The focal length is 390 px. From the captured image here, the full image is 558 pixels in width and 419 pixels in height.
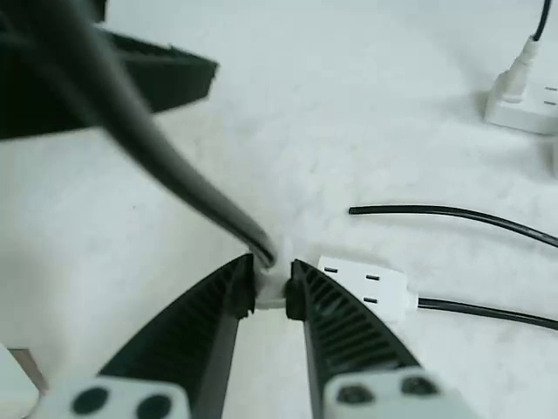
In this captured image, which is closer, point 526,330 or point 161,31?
point 526,330

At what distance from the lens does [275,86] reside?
0.981 ft

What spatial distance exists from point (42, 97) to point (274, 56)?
260 mm

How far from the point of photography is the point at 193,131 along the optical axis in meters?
0.287

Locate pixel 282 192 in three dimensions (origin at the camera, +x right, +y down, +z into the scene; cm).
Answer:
(0.5, -0.7, 25.7)

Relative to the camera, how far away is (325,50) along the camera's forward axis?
312 millimetres

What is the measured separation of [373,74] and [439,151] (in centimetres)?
8.0

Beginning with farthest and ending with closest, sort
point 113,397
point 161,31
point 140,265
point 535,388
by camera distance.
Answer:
point 161,31, point 140,265, point 535,388, point 113,397

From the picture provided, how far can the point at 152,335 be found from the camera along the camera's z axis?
0.091m

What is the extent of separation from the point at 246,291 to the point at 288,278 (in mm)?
14

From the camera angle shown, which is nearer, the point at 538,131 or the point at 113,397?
the point at 113,397

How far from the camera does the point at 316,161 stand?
266mm

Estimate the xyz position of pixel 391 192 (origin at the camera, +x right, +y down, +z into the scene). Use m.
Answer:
(0.074, -0.007, 0.249)

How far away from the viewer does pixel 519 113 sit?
0.822 feet

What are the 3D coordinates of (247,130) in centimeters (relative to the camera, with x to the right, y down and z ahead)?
(-1.9, -5.2, 28.3)

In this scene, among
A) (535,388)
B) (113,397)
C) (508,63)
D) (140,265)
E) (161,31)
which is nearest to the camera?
(113,397)

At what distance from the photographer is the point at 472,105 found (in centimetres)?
27.3

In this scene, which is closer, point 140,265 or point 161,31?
point 140,265

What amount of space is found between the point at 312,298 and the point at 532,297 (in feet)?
0.549

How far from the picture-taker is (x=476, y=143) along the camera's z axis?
0.258 metres

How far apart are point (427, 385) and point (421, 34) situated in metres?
0.299

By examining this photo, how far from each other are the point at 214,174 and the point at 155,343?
18.8cm

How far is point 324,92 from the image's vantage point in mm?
292
